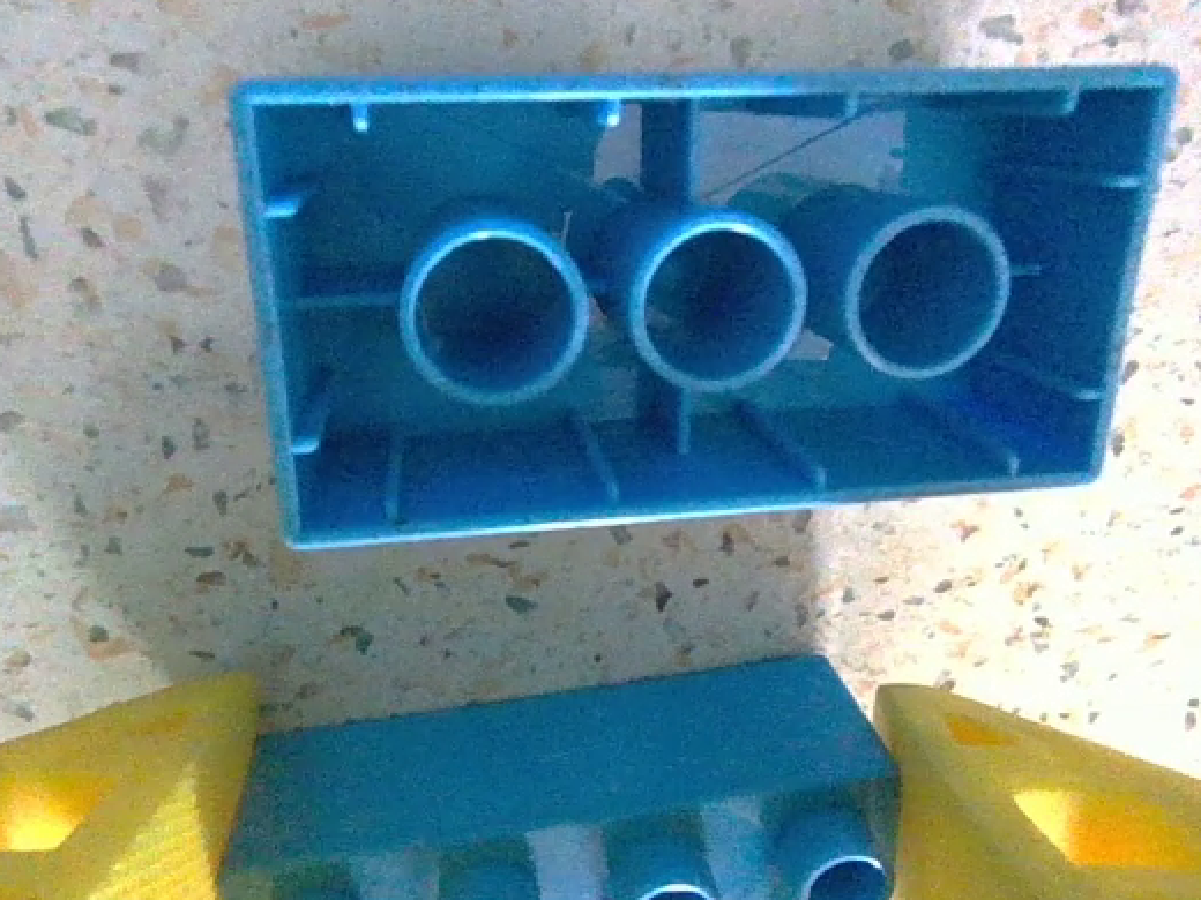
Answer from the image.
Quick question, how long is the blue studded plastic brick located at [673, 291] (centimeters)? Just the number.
6.3
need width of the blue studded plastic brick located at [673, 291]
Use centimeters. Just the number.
3.1
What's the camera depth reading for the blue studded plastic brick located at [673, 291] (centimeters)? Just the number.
8.1
